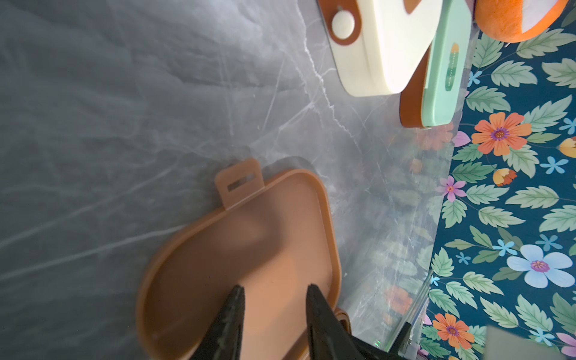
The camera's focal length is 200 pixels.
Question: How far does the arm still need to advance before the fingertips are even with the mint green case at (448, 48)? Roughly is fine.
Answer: About 15 cm.

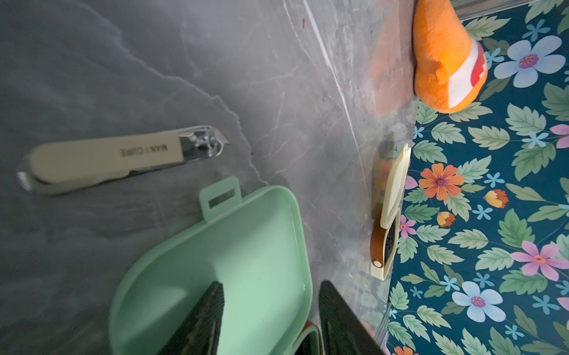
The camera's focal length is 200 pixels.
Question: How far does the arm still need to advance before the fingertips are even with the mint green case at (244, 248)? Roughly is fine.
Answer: About 2 cm.

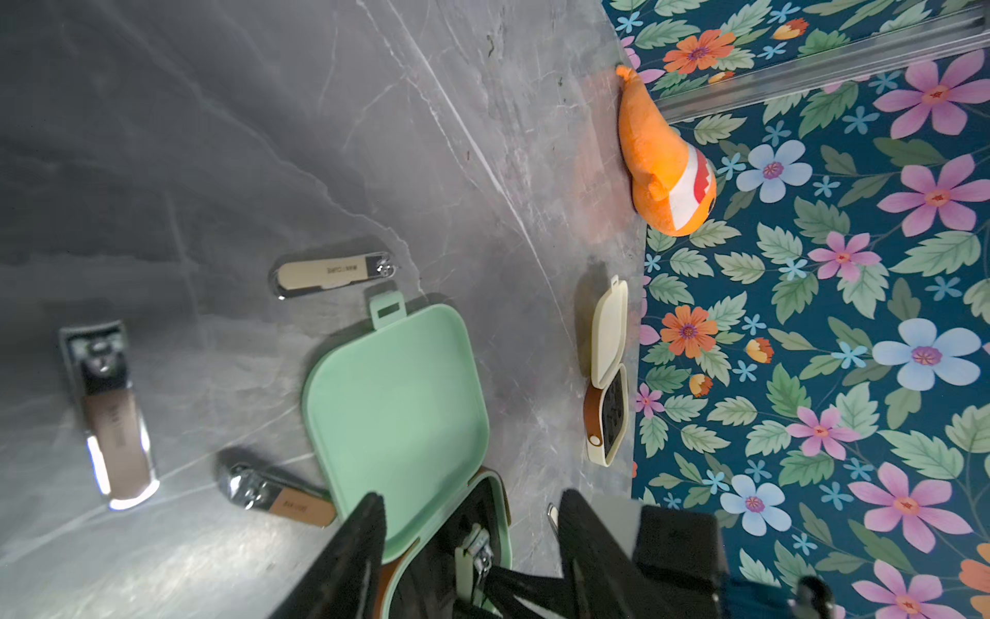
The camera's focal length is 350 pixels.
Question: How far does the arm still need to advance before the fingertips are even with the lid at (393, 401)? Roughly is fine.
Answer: About 9 cm.

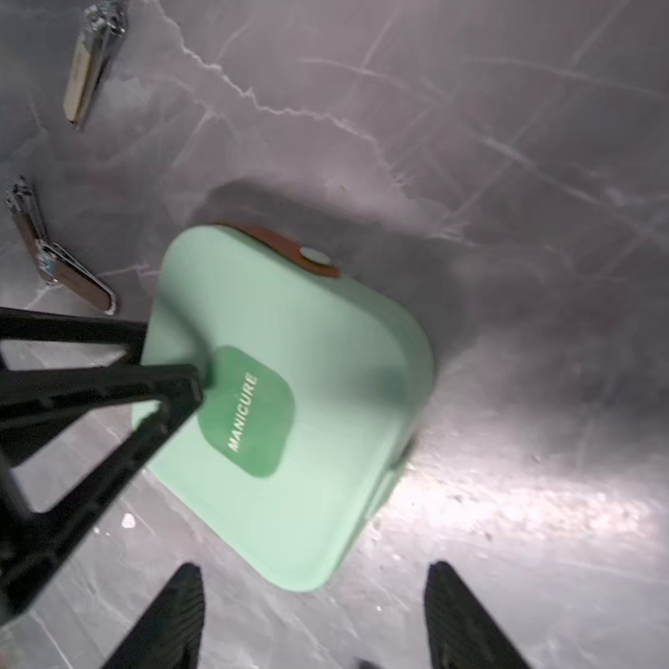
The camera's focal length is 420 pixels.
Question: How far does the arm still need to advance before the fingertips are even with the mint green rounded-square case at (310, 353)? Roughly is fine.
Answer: About 5 cm.

